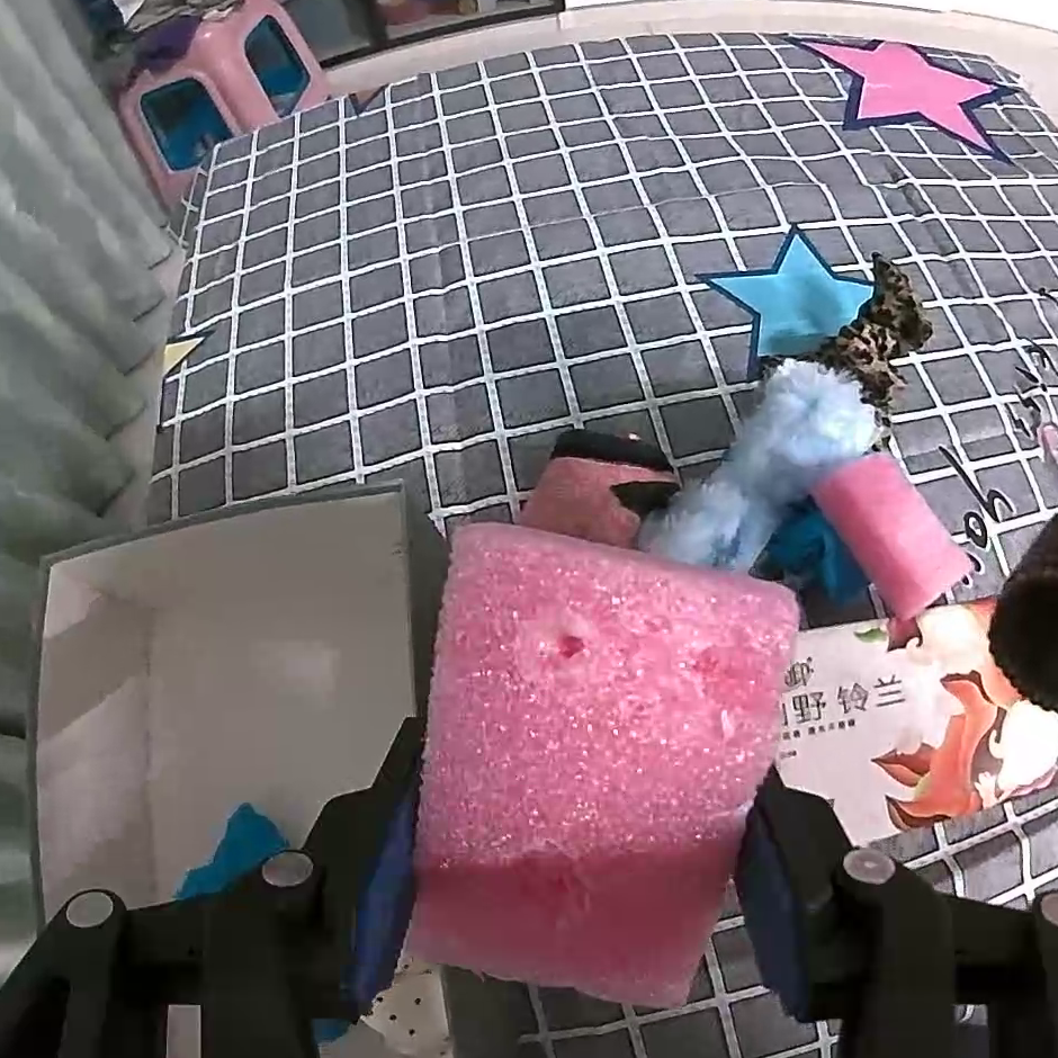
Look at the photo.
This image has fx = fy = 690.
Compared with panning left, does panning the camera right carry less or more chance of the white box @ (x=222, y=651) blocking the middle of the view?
less
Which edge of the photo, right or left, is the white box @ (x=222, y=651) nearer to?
left
